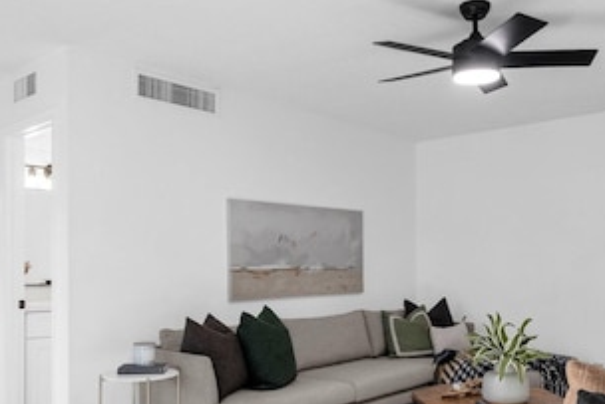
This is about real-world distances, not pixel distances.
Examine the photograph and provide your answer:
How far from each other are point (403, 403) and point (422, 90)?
241cm

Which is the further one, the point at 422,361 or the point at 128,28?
the point at 422,361

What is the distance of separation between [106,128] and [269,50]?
115cm

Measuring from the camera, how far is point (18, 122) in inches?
175

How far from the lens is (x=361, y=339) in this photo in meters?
5.15

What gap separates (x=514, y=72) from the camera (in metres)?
4.34

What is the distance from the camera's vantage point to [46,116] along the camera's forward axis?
416 cm

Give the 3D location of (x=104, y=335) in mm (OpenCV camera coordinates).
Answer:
(-1252, 861, 3962)

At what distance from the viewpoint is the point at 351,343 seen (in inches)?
199

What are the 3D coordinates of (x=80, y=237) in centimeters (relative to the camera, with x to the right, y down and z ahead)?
(-135, 24, 390)

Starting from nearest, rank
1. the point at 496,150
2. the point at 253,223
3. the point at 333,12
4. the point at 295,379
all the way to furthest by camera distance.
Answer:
the point at 333,12 → the point at 295,379 → the point at 253,223 → the point at 496,150

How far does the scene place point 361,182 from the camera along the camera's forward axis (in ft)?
19.8

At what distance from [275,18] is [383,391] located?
264 centimetres

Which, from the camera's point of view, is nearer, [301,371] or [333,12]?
[333,12]

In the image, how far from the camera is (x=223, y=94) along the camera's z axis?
486 cm

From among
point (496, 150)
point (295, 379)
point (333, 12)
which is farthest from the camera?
point (496, 150)

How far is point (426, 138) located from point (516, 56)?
134 inches

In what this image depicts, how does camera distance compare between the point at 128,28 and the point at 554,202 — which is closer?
the point at 128,28

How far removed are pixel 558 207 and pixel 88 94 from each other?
403cm

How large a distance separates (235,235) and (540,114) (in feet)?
9.55

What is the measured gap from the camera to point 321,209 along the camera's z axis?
556cm

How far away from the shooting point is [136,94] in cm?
430

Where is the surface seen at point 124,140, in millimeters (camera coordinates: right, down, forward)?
(-1145, -381, 4193)
